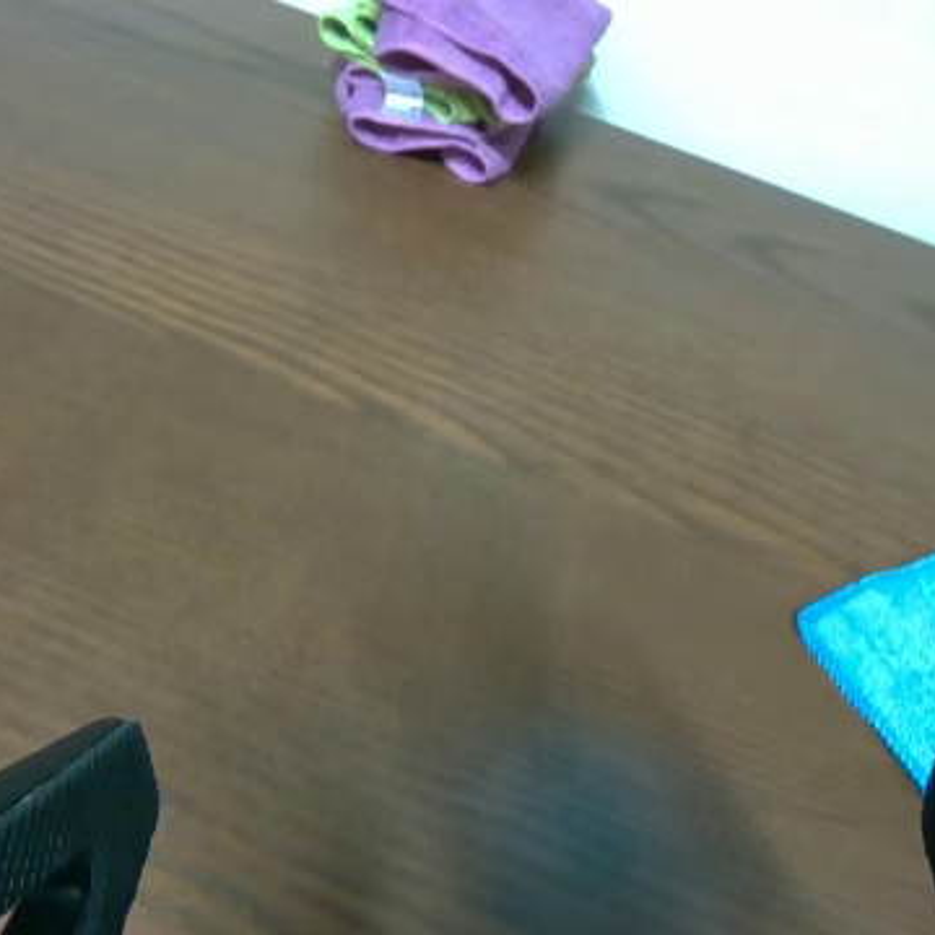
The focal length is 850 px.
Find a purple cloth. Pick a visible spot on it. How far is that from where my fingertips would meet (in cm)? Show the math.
Where the fingertips would meet: pixel (526, 767), depth ≈ 9.5 cm
Purple cloth: pixel (502, 48), depth ≈ 41.3 cm
Ahead = object depth - fingertip depth = 41.3 - 9.5 = 31.8 cm
Right of the fingertips ≈ -1.5 cm
Down from the fingertips ≈ -24.0 cm
Straight-line distance = sqrt(ahead^2 + right^2 + down^2) = sqrt(31.8^2 + (-1.5)^2 + (-24.0)^2) = 39.9 cm
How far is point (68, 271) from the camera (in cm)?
33.4
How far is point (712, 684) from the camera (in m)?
0.280
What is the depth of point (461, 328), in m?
0.377
